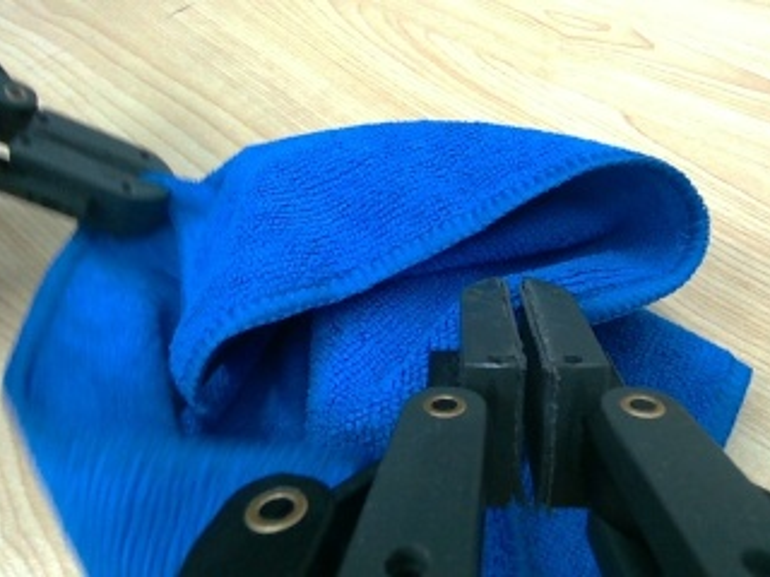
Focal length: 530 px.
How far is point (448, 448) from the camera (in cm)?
6.0
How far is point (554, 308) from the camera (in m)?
0.091
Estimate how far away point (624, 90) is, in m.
0.229
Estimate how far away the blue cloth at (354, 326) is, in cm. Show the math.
Physical size ≈ 15.1 cm
Endpoints: (16, 407), (706, 242)
Size in pixels = √((706 − 16)² + (407 − 242)²) = 709 px
Depth = focal length × physical size / size in pixels = 530 × 15.1 / 709 = 11.3 cm
